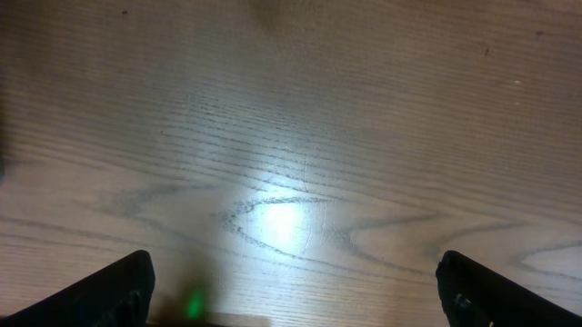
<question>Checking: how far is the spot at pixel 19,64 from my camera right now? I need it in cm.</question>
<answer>Approx. 21.3 cm</answer>
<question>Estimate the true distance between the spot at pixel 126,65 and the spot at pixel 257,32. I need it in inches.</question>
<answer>Approx. 3.9 in</answer>
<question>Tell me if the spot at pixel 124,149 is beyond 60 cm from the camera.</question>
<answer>No</answer>
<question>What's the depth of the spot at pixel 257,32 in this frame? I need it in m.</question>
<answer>Approx. 0.209 m</answer>
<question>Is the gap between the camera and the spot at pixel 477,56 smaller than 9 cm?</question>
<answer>No</answer>
